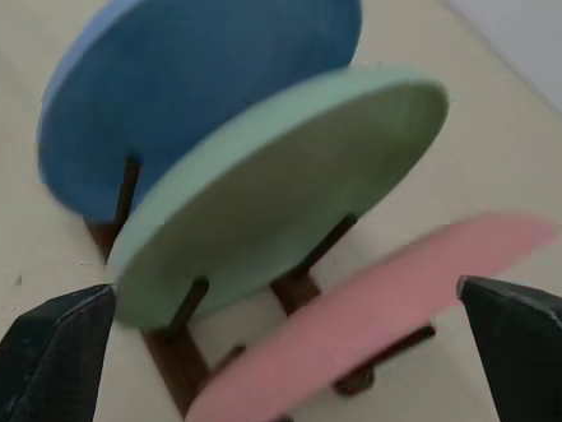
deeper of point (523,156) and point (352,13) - point (523,156)
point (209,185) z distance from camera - 16.9 centimeters
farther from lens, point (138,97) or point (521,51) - point (521,51)
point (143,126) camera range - 25.6 centimeters
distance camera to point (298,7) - 24.8 centimeters
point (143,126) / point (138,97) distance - 2.1 centimeters
